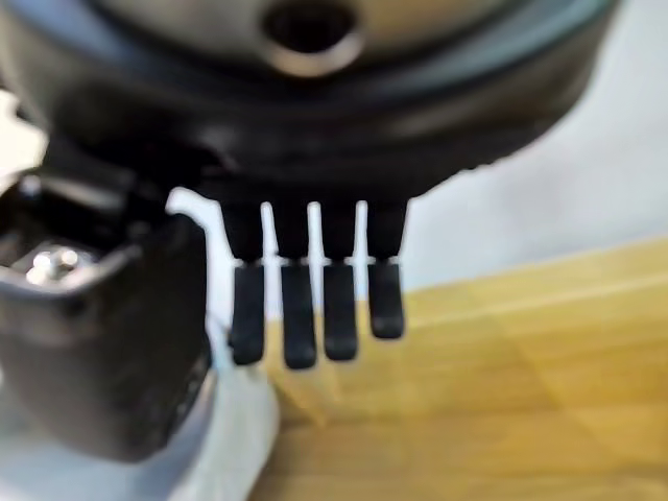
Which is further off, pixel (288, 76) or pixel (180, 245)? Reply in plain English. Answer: Depth comparison of pixel (288, 76) and pixel (180, 245): the farther is pixel (180, 245).
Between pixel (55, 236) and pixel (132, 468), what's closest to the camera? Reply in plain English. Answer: In the depth comparison of pixel (55, 236) and pixel (132, 468), the closer one is pixel (55, 236).
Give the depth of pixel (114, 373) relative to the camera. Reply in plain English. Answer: The z-distance from the camera to pixel (114, 373) is 6.4 centimeters.
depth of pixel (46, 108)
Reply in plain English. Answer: The distance from the camera to pixel (46, 108) is 5.1 centimeters.
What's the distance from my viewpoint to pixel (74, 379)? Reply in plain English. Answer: Pixel (74, 379) sits 6.2 centimeters from the camera.
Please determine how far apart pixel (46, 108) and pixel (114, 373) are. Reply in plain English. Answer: Straight-line distance, pixel (46, 108) to pixel (114, 373): 5.0 centimeters.
